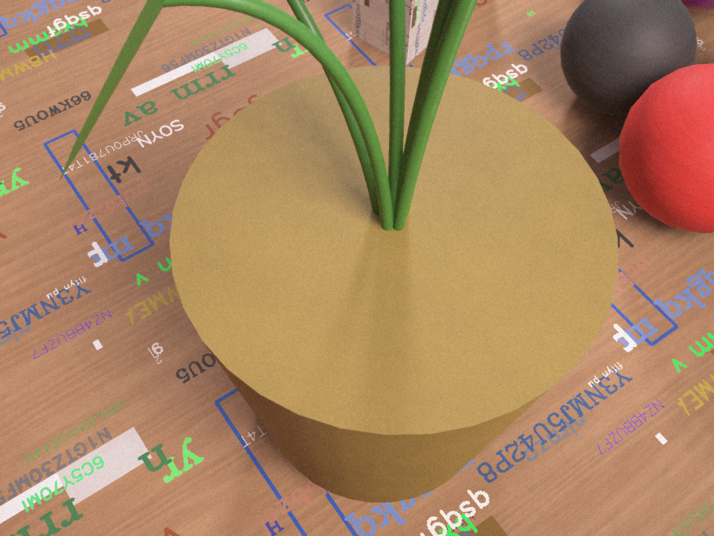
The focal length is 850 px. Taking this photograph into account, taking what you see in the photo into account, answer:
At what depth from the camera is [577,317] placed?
9.74 inches

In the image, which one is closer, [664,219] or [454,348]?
[454,348]

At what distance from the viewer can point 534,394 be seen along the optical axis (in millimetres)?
234

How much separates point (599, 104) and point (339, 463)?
0.819 ft

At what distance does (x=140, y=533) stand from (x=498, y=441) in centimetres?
14.9

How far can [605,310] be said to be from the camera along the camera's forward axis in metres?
0.25

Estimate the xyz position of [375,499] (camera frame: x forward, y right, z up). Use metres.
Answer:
(0.333, 0.007, -0.090)

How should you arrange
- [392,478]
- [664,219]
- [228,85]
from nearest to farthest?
[392,478] → [664,219] → [228,85]

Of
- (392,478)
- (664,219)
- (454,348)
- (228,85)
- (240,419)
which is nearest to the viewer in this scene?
(454,348)

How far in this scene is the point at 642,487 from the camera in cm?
34.8

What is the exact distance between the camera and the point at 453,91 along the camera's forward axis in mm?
295

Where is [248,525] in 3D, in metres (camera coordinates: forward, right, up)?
(0.336, -0.043, -0.101)

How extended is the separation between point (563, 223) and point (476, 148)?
0.128ft

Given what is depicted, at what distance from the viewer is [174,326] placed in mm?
383

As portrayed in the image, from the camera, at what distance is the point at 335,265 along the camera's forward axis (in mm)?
255

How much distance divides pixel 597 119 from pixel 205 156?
25.6 cm

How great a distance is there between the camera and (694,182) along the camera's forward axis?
36.9 centimetres

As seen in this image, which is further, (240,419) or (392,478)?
(240,419)

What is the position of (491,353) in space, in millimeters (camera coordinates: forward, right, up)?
(240, 38, -24)

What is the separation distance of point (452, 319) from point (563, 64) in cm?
23.9

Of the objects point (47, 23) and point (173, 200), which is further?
point (47, 23)

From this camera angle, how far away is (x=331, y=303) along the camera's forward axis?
0.25 metres

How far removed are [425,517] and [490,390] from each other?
0.12 meters
